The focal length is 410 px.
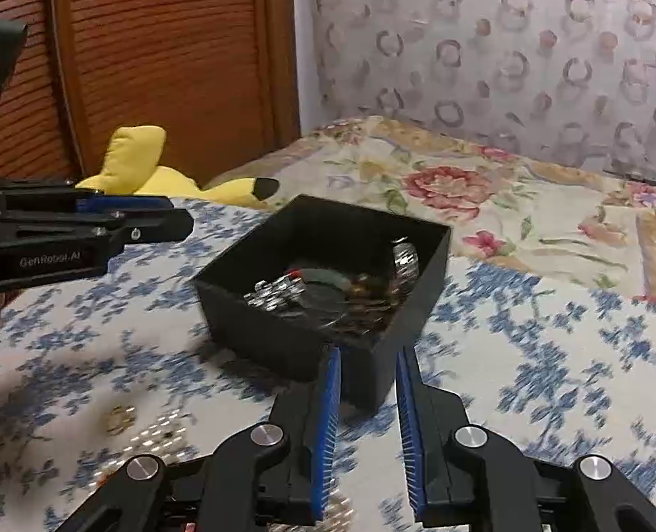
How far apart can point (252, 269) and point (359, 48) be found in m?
2.081

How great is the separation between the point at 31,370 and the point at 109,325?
3.25 inches

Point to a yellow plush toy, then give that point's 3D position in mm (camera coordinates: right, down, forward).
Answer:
[153,177], at (-331, -164, 704)

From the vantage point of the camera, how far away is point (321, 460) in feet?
0.249

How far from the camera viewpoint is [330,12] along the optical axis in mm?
1937

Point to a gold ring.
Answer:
(122, 417)

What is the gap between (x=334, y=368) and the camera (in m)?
0.109

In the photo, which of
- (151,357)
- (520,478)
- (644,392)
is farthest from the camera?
(151,357)

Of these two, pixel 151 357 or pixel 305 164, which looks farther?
pixel 305 164

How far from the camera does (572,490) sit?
6.0 cm

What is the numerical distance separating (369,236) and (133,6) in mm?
919

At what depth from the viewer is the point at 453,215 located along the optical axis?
3.132ft

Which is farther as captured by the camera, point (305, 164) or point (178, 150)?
point (305, 164)

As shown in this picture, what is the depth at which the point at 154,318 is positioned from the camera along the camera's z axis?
30.3 cm

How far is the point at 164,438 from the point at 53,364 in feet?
0.442

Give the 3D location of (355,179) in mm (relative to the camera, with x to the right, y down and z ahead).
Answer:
(75, -242, 1124)

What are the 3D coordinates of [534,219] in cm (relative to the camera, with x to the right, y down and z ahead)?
(51.7, -11.6, 92.3)

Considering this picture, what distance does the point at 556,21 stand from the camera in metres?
1.405

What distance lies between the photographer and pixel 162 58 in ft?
2.961

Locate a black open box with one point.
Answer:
[404, 295]
